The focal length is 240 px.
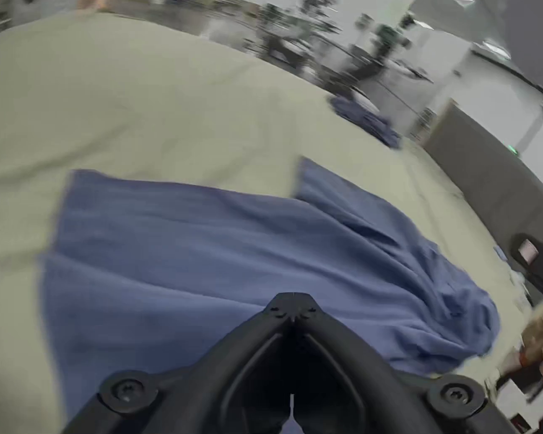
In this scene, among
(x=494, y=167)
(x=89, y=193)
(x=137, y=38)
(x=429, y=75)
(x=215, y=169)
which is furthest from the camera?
(x=429, y=75)

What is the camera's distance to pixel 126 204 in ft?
0.603

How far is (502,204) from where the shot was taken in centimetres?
73.3

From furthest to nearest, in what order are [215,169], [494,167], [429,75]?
[429,75] → [494,167] → [215,169]

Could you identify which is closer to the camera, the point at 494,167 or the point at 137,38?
the point at 137,38

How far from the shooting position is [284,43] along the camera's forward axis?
3191 mm

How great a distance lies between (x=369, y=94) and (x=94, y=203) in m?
4.320

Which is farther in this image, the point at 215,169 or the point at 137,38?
the point at 137,38

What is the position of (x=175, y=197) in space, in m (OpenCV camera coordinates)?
(-0.088, -0.016, 0.208)

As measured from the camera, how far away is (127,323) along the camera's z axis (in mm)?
123

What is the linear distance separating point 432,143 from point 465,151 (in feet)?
0.765

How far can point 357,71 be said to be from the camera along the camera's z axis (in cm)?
228.9

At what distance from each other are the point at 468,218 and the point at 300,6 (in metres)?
4.141

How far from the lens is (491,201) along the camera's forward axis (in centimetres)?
78.5

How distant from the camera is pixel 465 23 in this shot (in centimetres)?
433.4

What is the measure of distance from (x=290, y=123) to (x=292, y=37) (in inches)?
158.15

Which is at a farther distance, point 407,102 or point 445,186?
point 407,102

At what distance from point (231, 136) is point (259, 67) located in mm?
552

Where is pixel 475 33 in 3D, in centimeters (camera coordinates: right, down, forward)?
(691.6, -619.8, 430.9)

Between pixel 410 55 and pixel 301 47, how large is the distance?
6.259 ft

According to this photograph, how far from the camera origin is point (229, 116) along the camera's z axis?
372mm

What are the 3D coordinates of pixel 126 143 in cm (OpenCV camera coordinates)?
(-16.4, -7.6, 22.7)

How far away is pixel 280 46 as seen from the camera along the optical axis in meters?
3.231
